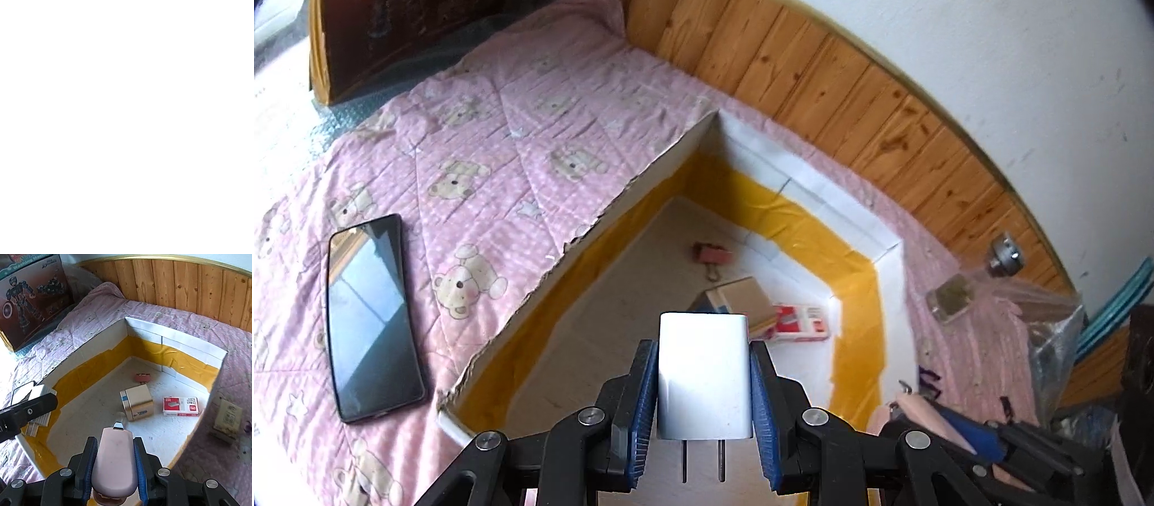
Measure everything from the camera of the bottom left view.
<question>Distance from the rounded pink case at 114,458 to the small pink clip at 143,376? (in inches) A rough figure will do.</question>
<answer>My estimate is 11 in.</answer>
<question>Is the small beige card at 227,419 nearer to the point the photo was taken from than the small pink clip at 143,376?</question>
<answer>Yes.</answer>
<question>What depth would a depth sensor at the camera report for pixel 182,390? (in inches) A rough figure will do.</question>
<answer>Close to 13 in.</answer>
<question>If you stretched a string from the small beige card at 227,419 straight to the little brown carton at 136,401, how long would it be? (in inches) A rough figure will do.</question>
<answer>7 in</answer>
